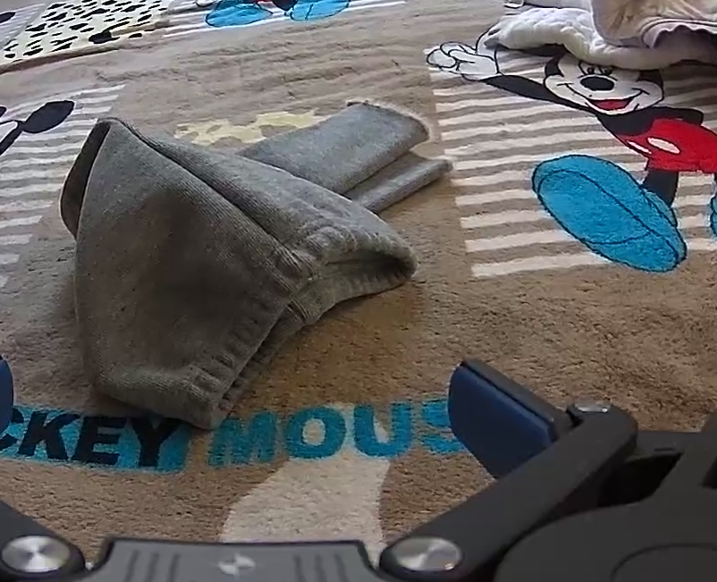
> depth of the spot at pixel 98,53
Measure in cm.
~73.0 cm.
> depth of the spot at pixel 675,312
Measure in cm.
~33.2 cm.
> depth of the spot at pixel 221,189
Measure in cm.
~33.0 cm.
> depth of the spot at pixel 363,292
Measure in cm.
~36.2 cm.
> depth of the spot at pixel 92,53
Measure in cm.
~73.2 cm.
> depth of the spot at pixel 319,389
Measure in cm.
~32.5 cm.
